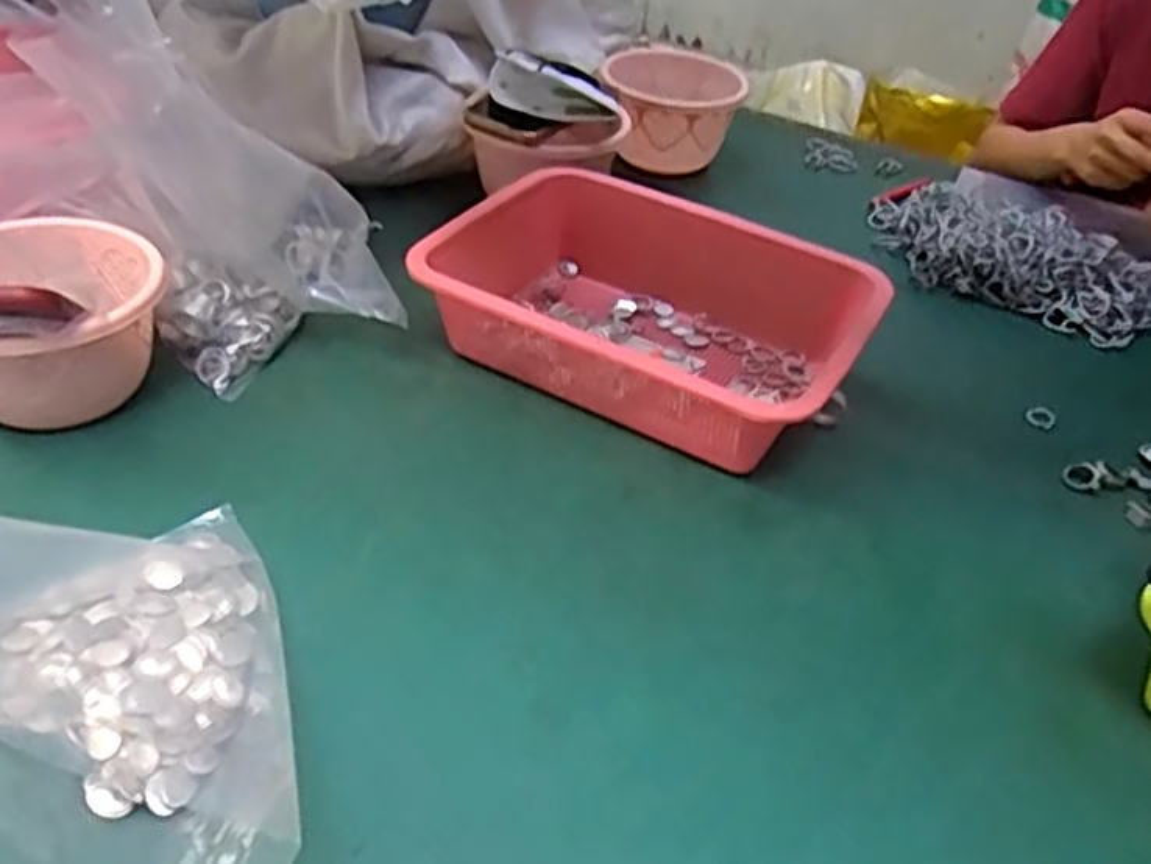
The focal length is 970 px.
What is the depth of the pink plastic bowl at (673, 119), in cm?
100.5
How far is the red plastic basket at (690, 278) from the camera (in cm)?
71.1
